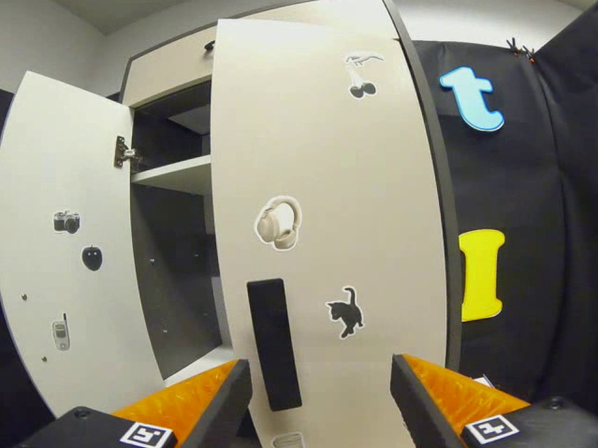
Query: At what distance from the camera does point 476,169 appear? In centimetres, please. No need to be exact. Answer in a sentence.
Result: In camera coordinates, point 476,169 has a depth of 81 centimetres.
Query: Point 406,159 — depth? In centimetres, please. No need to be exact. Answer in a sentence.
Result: The distance between the lens and point 406,159 is 34 centimetres.
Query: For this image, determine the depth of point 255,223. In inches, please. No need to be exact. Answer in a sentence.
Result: The distance from the camera to point 255,223 is 12 inches.
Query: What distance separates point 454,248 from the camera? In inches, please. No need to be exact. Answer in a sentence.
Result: From the lens, point 454,248 is about 13 inches away.
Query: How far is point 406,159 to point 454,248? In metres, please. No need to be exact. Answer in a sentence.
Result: The distance of point 406,159 from point 454,248 is about 0.14 metres.
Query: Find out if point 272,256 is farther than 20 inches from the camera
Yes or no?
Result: no
